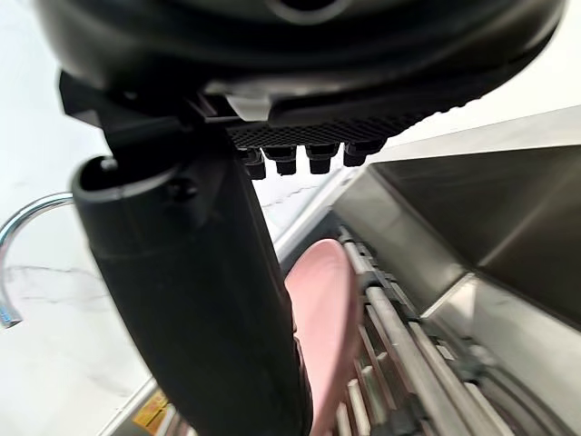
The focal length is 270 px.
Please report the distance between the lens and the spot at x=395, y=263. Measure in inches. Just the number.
13.8
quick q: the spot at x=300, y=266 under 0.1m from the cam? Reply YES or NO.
NO
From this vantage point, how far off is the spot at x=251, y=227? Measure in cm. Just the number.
6.0
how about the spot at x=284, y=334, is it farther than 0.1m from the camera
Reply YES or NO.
NO
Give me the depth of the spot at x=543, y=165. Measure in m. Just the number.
0.112
